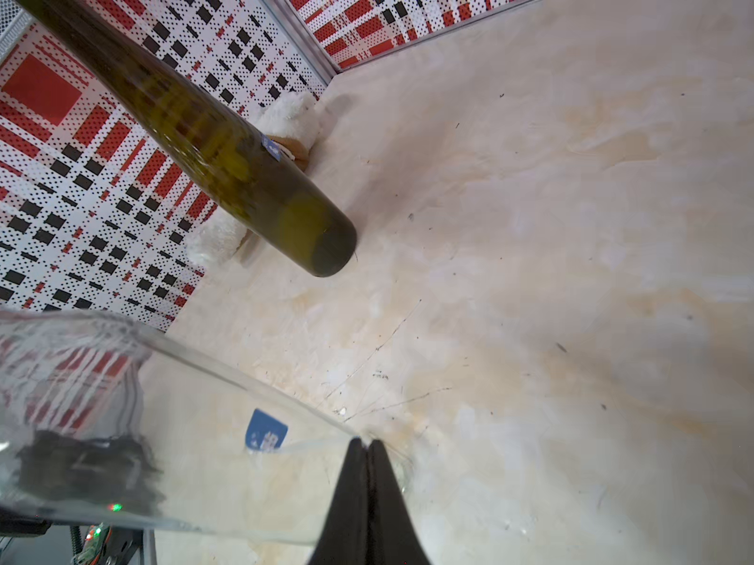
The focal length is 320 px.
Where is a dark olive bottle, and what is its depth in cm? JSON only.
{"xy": [254, 182], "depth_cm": 28.4}
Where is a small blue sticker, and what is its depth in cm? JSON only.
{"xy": [269, 143], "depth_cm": 29.5}
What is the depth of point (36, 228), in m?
0.553
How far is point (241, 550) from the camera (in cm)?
27.4
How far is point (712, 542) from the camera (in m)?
0.128
